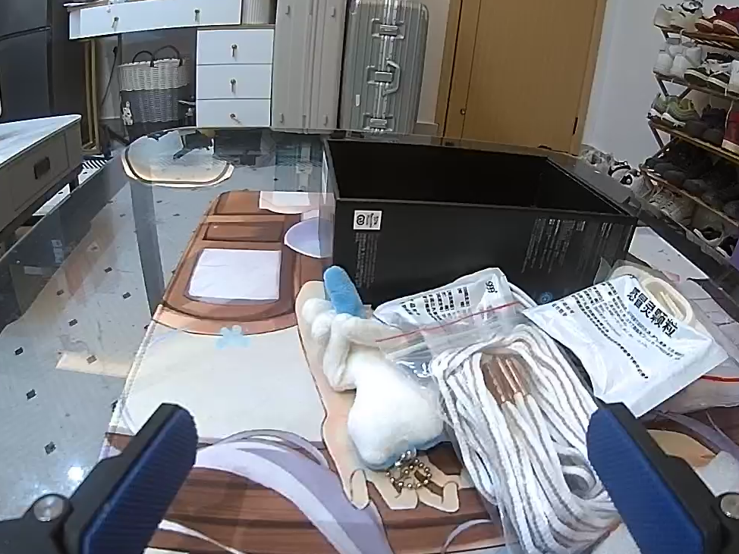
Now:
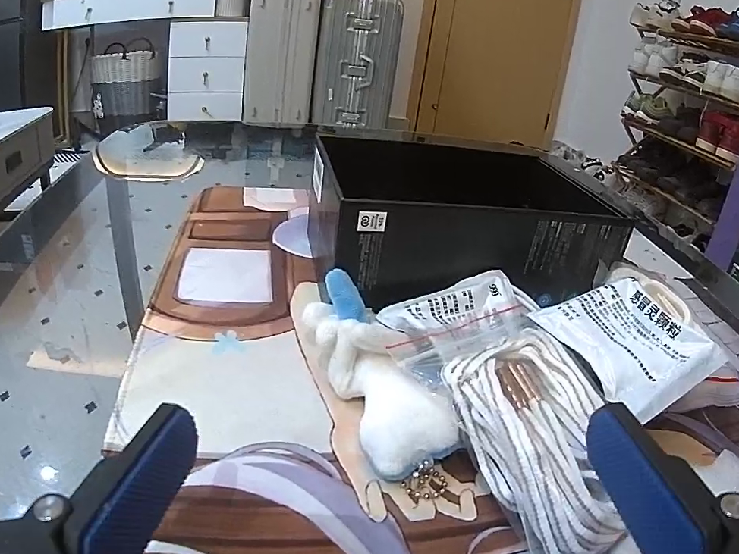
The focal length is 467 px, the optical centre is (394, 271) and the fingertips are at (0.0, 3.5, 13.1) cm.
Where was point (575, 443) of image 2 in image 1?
[559, 438]
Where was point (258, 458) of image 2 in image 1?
[250, 444]
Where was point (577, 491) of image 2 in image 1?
[556, 486]
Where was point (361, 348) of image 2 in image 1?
[353, 341]
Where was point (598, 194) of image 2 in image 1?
[603, 192]
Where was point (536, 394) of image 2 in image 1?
[523, 388]
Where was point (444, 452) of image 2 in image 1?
[427, 444]
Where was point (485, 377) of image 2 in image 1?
[469, 371]
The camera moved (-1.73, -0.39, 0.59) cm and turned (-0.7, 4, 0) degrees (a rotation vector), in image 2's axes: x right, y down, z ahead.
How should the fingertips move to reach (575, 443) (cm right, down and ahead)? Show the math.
In image 1: (559, 438)
Lens distortion: too large to triangulate
Depth by eye ≈ 15.6 cm
Right of the camera ≈ 6.7 cm
Down from the camera ≈ 6.4 cm
Offset = (right, down, depth) - fingertips = (6.7, 6.4, 15.6) - (0.0, 3.5, 13.1) = (6.7, 2.9, 2.5) cm
Would closing now pinch that exact spot? no
